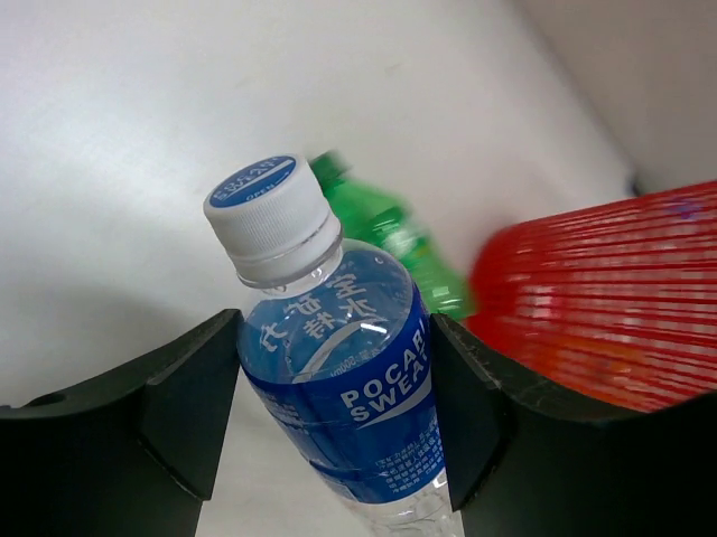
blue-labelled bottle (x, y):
<326, 337>
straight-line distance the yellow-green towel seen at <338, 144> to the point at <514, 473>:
not in frame
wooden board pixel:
wooden board not visible
